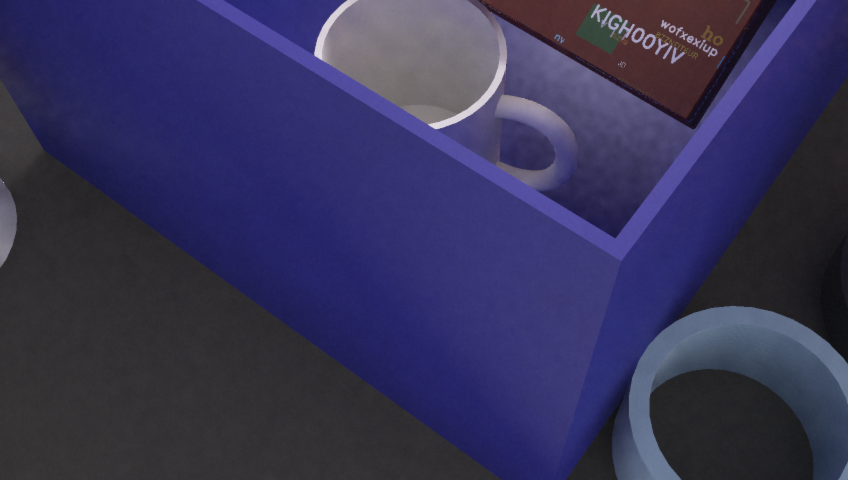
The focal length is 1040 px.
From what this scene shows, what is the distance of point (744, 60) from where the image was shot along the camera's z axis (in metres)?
0.53

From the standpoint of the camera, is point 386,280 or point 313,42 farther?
point 313,42

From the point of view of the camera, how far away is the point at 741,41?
41.1 centimetres

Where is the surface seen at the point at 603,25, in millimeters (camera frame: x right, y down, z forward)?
(71, -84, 410)

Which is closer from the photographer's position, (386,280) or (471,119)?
(386,280)

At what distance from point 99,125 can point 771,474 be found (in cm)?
31.2

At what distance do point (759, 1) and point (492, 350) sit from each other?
0.573ft

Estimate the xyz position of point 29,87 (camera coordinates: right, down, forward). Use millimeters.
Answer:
(-170, -66, 449)

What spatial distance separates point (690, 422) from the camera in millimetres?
445

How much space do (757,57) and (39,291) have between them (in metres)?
0.35

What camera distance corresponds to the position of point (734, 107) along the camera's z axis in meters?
0.26

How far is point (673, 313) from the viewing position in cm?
43.1

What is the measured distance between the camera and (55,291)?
482mm

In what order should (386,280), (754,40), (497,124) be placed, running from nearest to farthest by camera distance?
(386,280) < (497,124) < (754,40)

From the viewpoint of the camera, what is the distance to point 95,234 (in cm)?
49.6

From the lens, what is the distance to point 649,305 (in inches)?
13.24

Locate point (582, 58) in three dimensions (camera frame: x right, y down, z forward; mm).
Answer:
(63, -72, 412)

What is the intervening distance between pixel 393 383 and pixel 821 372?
17.0 centimetres

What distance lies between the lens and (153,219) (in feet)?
1.58

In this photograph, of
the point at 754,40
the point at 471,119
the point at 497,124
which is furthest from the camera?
the point at 754,40

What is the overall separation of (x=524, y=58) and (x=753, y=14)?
16.1 cm

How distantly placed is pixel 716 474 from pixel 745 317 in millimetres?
69
